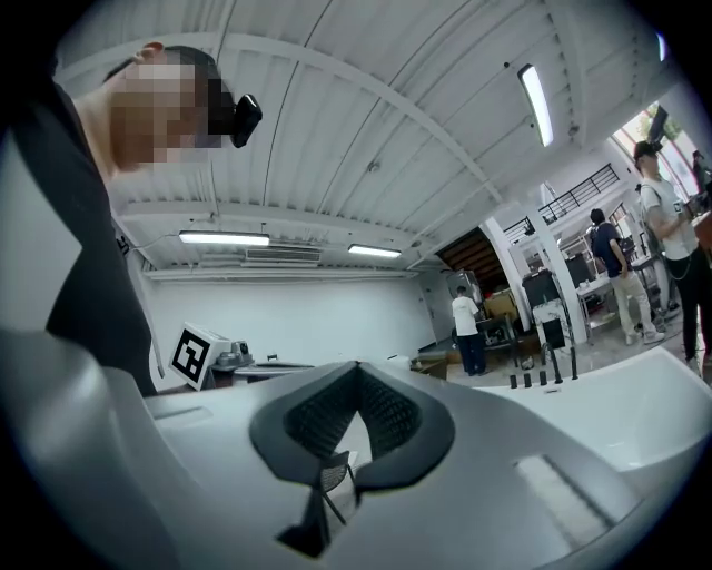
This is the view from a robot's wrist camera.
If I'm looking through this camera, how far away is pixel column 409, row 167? 70.1 inches.
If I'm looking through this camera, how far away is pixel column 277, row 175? 59.6 inches.
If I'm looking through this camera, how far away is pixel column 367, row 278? 170.5 inches.
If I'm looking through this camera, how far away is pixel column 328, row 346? 127.1 inches.
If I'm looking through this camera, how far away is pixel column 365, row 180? 74.2 inches.
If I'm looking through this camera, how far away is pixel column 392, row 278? 191.2 inches.
